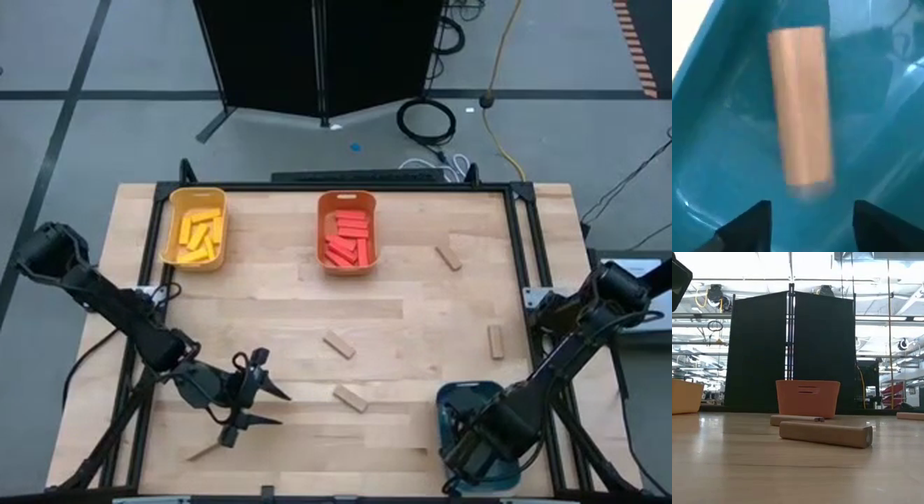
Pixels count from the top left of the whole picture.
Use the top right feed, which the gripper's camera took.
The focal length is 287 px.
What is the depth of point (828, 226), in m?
0.18
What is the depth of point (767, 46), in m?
0.14
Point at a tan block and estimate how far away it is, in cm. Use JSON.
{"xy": [802, 105], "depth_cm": 13.5}
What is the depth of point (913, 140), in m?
0.16
